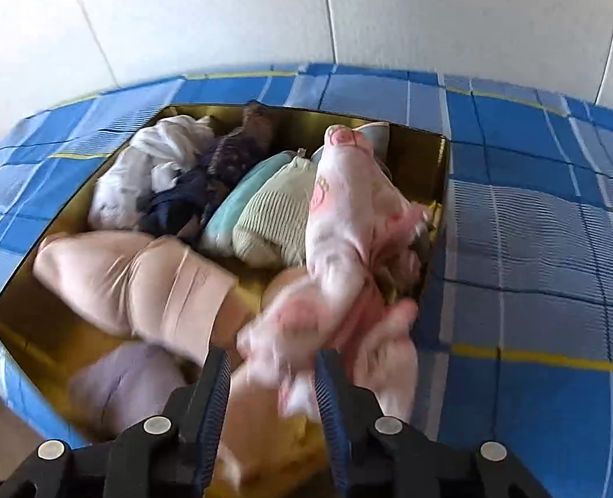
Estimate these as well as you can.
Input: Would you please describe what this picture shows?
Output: A black gripper is over an open box of rolled and folded fabric items in pink, beige, white and dark colours, which sits on a blue plaid cloth near a pale wall.
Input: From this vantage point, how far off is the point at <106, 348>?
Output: Approximately 0.225m.
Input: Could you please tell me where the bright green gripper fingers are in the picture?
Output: The gripper fingers are at the bottom of the picture, but they are black rather than bright green.
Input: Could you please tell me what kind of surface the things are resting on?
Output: A blue plaid cloth.
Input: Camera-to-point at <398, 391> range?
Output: Approximately 0.134m.
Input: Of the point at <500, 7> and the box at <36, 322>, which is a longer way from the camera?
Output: The point at <500, 7>.
